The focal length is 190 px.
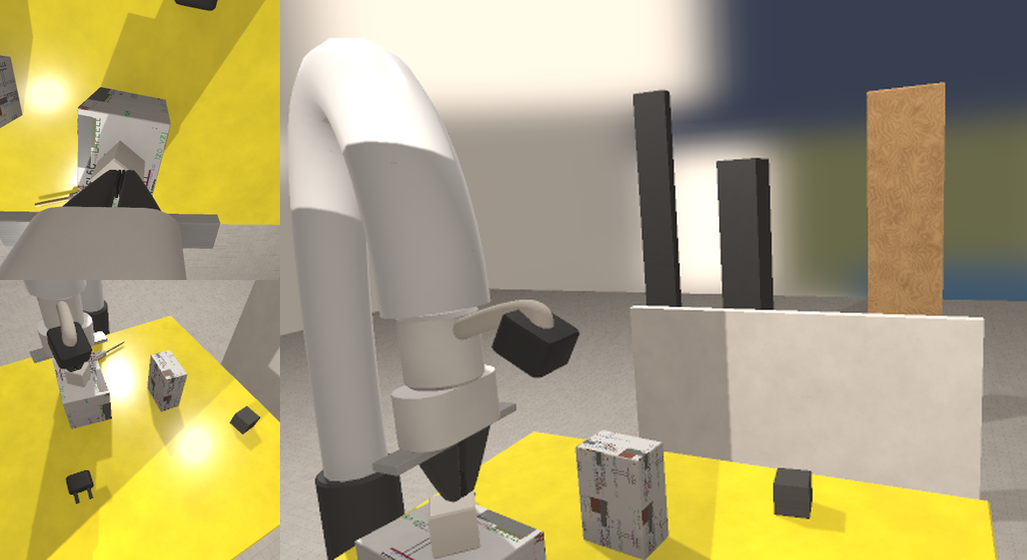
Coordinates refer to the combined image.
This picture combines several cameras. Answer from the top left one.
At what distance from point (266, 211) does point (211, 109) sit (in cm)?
22.9

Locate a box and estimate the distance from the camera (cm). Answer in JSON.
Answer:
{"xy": [123, 125], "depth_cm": 17.0}

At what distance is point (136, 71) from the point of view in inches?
8.82

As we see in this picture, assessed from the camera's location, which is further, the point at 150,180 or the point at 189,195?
the point at 189,195

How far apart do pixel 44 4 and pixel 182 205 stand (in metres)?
0.328

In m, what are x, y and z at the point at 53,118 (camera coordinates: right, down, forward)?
(-0.113, -0.028, 0.260)

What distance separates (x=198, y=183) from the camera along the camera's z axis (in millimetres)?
298

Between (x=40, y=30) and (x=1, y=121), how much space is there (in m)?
0.109

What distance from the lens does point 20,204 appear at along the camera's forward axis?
1.120 ft

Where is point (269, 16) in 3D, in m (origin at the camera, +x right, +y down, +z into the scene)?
(0.136, -0.131, 0.187)

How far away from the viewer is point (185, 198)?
315mm

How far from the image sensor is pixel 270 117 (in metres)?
0.238

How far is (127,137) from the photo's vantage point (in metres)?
0.176

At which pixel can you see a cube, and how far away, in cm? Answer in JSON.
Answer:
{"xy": [119, 161], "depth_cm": 15.2}

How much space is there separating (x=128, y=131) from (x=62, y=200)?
210 mm

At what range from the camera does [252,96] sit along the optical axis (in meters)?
0.227

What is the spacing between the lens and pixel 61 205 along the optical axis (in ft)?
1.107
